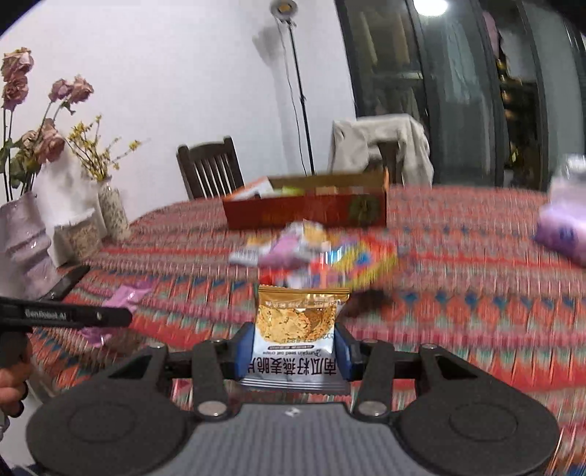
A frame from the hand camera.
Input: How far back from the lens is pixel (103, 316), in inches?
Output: about 7.1 inches
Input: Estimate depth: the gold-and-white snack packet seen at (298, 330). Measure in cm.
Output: about 13.1 centimetres
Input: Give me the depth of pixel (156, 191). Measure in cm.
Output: about 94.2 centimetres
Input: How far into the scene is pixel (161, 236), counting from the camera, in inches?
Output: about 24.5 inches
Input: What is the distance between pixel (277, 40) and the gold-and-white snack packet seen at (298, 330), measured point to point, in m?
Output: about 2.292 metres
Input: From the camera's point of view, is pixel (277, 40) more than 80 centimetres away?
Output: yes
